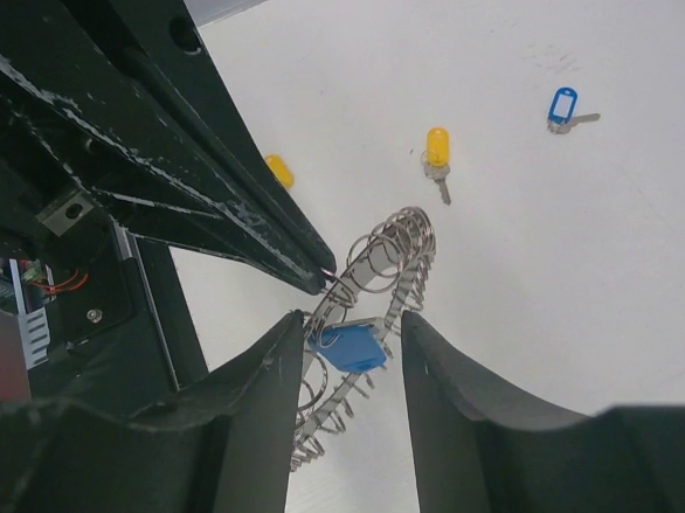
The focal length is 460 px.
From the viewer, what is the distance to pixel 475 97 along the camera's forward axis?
495 millimetres

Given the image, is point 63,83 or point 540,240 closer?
point 63,83

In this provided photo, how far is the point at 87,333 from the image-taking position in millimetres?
441

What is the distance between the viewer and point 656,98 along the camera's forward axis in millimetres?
464

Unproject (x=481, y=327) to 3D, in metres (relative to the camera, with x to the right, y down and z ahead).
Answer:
(0.124, 0.064, 0.403)

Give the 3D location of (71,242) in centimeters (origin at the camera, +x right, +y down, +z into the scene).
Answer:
(-25.5, -1.3, 43.5)

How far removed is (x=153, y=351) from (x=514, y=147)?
0.410 metres

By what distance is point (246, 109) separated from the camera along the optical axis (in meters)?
0.531

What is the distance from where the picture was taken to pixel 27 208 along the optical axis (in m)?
0.367

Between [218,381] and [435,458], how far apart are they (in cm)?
4.5

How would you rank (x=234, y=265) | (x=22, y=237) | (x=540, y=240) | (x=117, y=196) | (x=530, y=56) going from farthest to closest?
1. (x=530, y=56)
2. (x=234, y=265)
3. (x=540, y=240)
4. (x=22, y=237)
5. (x=117, y=196)

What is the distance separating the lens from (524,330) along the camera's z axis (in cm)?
39.7

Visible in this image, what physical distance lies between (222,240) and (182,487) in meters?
0.113

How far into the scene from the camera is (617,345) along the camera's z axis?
0.381 meters

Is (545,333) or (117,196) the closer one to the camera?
(117,196)

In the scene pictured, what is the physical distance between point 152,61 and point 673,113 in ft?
1.709

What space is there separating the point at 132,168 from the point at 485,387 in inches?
5.04

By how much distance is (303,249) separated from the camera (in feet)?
0.474

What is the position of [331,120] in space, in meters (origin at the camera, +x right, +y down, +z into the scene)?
(-0.012, -0.149, 0.508)

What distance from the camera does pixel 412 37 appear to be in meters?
0.536

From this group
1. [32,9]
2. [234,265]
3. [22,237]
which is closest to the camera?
[32,9]

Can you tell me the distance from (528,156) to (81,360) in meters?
0.483

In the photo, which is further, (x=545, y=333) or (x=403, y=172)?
(x=403, y=172)
